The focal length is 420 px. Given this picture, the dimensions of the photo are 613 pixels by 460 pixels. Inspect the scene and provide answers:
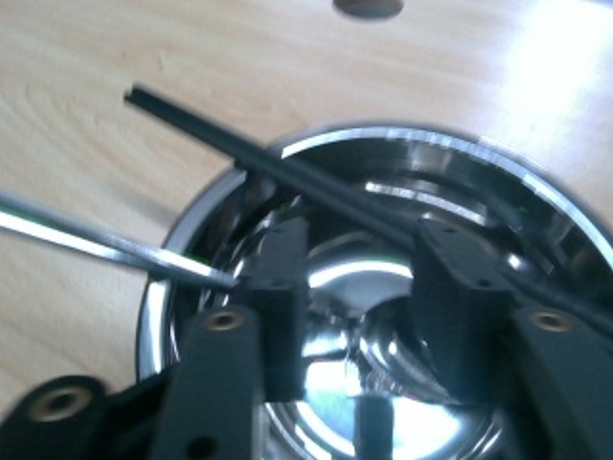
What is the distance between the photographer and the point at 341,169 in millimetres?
149

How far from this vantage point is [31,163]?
206 millimetres

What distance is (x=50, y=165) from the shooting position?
0.673 feet

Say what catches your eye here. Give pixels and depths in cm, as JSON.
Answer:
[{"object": "shiny metal rod", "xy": [43, 225], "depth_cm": 9.9}, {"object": "round polished steel bowl", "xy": [589, 238], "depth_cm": 11.9}, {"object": "slim black stick", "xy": [301, 181], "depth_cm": 13.3}]

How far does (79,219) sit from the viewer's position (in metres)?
0.187

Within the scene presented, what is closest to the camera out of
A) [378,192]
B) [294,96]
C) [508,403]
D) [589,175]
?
[508,403]

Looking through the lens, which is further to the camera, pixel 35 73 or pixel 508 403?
pixel 35 73

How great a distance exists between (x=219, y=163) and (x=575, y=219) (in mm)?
151

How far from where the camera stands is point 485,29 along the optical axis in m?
0.271

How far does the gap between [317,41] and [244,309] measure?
0.768ft

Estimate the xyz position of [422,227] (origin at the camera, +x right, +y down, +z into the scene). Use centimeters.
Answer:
(2.8, -0.1, 10.1)

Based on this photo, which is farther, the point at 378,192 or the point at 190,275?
the point at 378,192

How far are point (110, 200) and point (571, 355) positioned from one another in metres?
0.188

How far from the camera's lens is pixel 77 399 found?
0.191 ft

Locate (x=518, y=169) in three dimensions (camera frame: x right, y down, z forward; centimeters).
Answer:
(7.1, -2.0, 13.5)

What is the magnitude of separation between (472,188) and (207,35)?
0.206 meters

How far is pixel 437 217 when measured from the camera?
154 mm

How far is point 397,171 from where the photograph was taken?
15.1 cm
